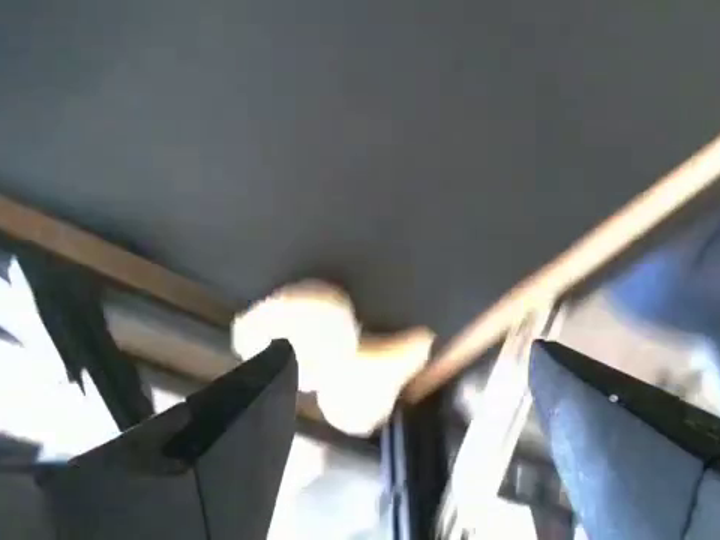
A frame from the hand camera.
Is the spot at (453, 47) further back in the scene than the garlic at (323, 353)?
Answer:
no
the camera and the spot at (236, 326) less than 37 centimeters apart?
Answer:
yes
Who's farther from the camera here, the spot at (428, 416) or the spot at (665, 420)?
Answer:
the spot at (428, 416)
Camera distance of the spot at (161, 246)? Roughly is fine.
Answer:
24 centimeters
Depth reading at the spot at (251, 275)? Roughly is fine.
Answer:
26 centimeters
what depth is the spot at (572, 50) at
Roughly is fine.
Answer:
18 centimeters
